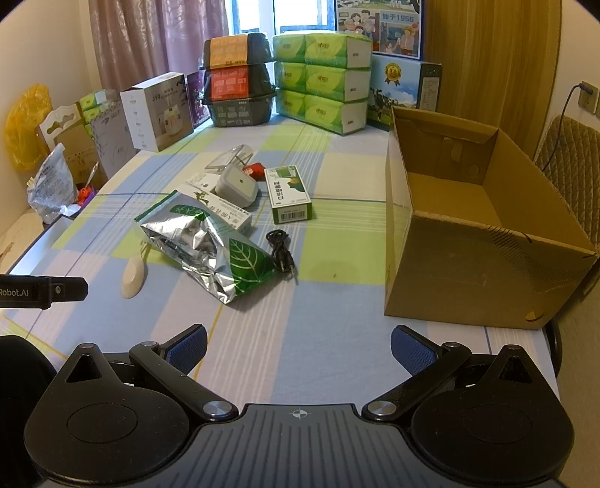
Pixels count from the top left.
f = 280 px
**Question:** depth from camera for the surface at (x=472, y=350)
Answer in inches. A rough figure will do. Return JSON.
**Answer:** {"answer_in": 10}

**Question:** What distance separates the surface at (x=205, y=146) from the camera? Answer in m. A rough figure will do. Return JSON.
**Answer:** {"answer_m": 0.62}

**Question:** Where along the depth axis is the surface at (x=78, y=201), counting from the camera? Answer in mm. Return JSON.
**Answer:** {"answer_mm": 936}

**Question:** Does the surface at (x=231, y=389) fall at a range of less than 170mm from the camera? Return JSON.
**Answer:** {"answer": false}

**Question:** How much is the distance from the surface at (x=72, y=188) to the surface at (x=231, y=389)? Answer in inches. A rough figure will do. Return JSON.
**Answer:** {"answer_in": 50}

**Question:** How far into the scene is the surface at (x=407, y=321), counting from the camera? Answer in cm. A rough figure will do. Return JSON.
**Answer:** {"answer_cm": 28}

